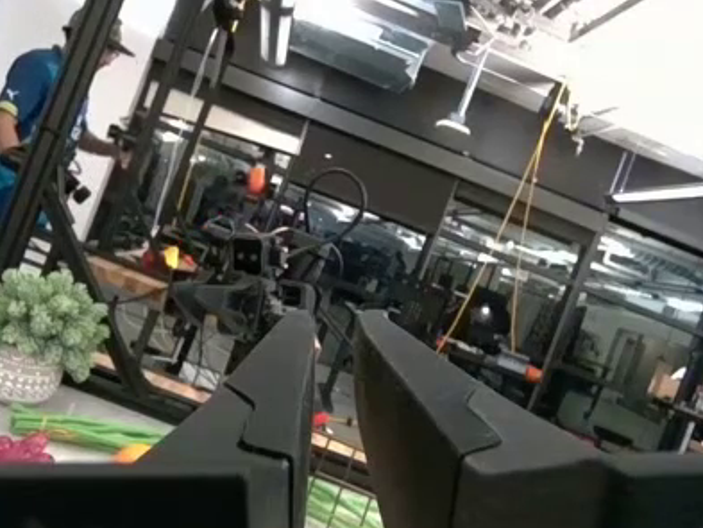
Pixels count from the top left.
<question>Taking depth into account, what's the distance between the point at [4, 328] and the point at [517, 389], in feet?</question>
<answer>13.6</answer>
<question>Would you say the point at [389, 20] sits under 8 ft away from the camera? Return a boolean.</question>
<answer>false</answer>
<question>How far does the point at [211, 421] lie from the point of view of this shot, in feet?</question>
<answer>0.2</answer>
<question>How far away does the point at [451, 469] sit from the point where this was shot, in feet?</question>
<answer>0.2</answer>
<question>Less than 28 ft between the lens and the point at [263, 131]? Return a boolean.</question>
<answer>true</answer>
<question>Distance from camera: which is greater, the point at [4, 328] or the point at [394, 255]?</question>
<answer>point at [394, 255]</answer>
<question>what depth is the point at [517, 389] at
I need it in feet.</question>
<answer>14.2</answer>
